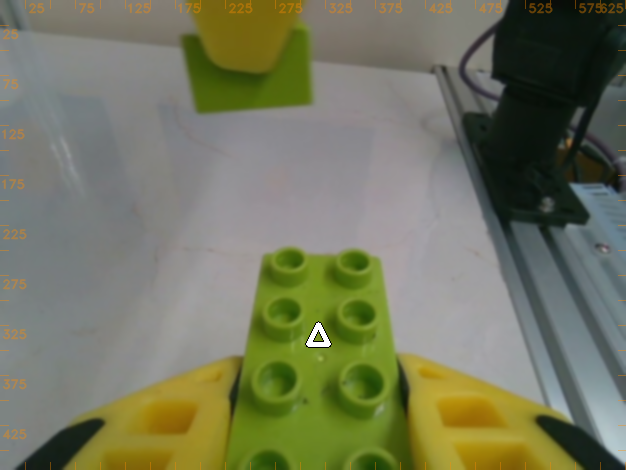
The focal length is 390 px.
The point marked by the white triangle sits 8.4cm from the camera.
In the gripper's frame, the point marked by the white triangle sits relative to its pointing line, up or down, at 1.6cm up.
